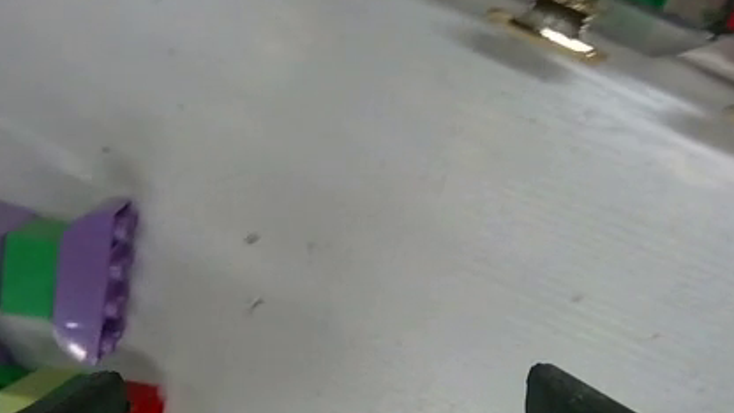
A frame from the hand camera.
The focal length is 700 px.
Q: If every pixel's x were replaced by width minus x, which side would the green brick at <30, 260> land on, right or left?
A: right
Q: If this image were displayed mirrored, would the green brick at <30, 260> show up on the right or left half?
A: right
